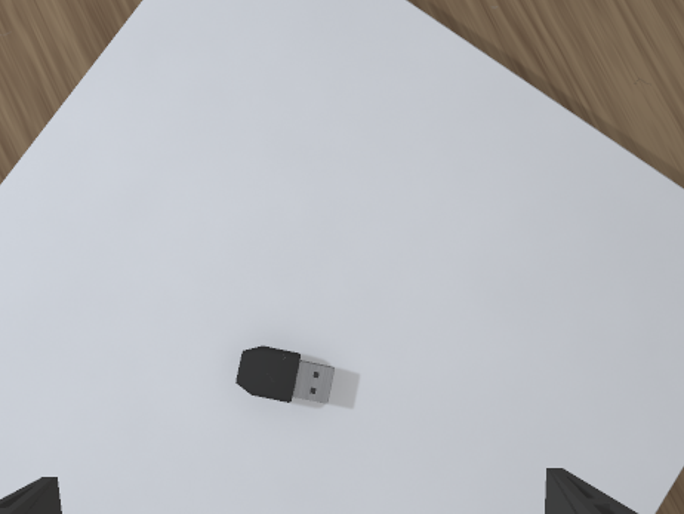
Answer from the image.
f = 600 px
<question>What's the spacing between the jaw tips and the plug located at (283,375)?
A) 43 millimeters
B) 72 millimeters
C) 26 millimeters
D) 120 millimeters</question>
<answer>B</answer>
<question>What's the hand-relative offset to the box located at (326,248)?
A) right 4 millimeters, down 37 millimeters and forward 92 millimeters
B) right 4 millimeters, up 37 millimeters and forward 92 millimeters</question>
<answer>B</answer>
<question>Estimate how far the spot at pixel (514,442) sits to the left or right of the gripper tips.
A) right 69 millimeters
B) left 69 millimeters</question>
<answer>A</answer>
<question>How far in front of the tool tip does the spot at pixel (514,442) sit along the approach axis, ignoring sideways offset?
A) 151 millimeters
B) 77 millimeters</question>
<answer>B</answer>
